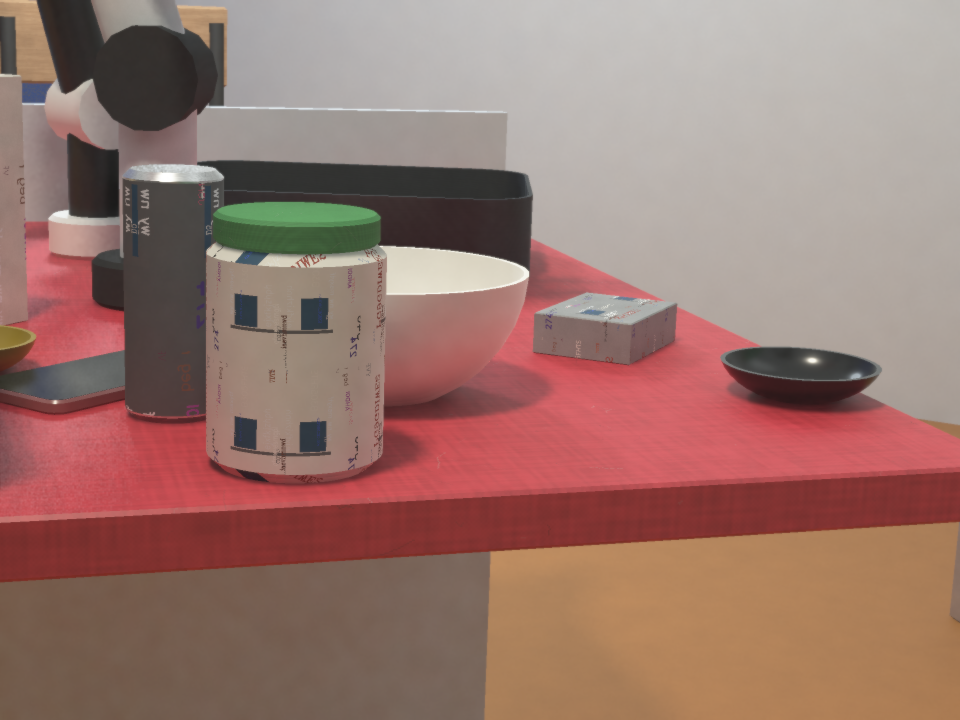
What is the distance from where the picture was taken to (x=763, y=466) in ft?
2.669

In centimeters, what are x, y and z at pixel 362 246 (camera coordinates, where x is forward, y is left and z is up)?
(74.7, 5.5, 5.3)

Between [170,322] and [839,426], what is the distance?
37.4 centimetres

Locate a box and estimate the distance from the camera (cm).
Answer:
[604,328], 103.8 cm

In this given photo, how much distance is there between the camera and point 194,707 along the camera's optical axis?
1752 mm

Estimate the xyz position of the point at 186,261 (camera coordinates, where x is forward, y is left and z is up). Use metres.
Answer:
(0.834, 0.153, 0.051)

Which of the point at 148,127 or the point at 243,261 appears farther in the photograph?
the point at 148,127

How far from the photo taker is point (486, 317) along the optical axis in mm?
877

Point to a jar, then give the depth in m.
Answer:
[295, 341], 0.736 m

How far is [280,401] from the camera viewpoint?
0.742 meters

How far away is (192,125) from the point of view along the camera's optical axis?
115.9 cm

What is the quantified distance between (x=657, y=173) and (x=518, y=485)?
10.138 ft

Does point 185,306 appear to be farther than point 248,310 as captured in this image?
Yes

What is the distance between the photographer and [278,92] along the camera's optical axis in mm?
4277

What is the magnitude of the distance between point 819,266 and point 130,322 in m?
2.954

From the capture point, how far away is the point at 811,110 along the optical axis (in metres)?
3.582

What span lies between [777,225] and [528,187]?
7.749ft

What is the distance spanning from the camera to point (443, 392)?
2.987 feet

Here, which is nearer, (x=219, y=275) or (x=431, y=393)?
(x=219, y=275)
